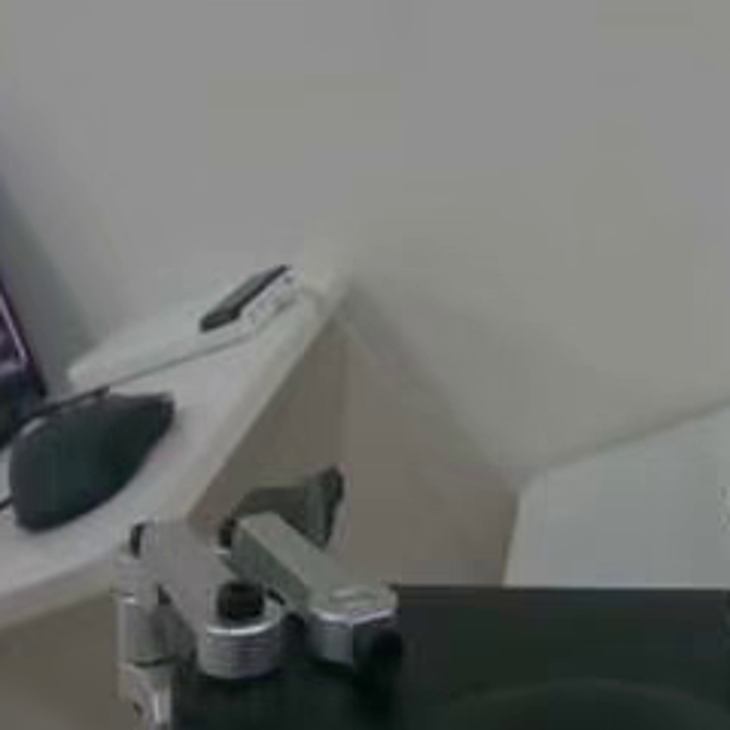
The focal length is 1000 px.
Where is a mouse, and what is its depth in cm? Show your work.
Location: (83, 451)
Edge pixels: (10, 495), (172, 404)
Size in the image = √((172 − 10)² + (495 − 404)²) = 186 px
True size ≈ 9.1 cm
Depth = focal length × true size ÷ size in the image = 1000 × 9.1 ÷ 186 = 48.9 cm
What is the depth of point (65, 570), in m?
0.428
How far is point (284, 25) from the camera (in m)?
0.692
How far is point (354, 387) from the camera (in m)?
0.772
